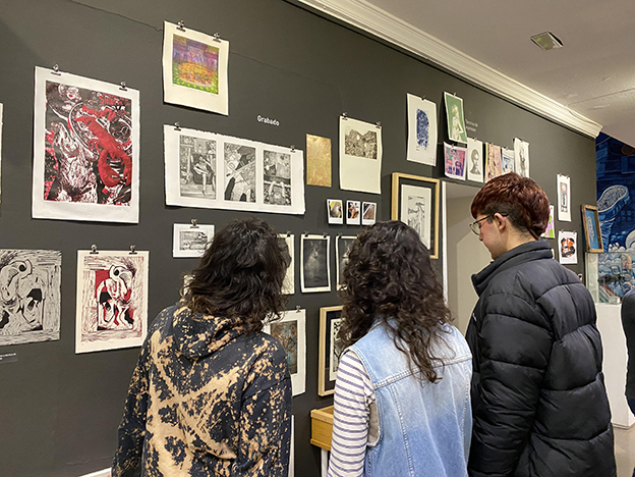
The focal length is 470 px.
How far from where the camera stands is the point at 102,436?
1699 mm

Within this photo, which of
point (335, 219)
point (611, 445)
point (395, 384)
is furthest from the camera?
point (335, 219)

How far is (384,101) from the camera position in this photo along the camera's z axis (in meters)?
2.86

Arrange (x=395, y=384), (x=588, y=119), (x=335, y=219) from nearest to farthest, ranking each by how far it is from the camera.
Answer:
(x=395, y=384) → (x=335, y=219) → (x=588, y=119)

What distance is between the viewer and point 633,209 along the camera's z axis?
6.89 metres

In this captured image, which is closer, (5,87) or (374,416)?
(374,416)

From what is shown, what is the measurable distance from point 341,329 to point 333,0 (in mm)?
1969

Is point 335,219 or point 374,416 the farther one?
point 335,219

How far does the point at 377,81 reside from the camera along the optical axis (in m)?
2.82

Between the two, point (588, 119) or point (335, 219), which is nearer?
point (335, 219)

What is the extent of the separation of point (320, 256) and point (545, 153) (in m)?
3.03

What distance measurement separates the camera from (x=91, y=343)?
5.49ft

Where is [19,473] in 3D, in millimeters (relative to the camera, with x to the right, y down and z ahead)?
(-956, 753, 1516)

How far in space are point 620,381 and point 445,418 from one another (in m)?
4.14

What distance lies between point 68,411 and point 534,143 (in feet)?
13.5

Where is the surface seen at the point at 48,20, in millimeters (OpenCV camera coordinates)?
(-921, -744, 1616)

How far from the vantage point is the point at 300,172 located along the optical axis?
2357mm

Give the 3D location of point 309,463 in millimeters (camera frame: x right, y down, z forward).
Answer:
(-38, 1131, 2379)

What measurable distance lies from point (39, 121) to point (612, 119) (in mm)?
5388

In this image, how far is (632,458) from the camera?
12.2 feet

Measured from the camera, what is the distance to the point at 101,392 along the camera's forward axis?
1701mm

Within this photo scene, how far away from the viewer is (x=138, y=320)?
1.80 metres

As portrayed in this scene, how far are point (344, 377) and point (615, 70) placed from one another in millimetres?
3853
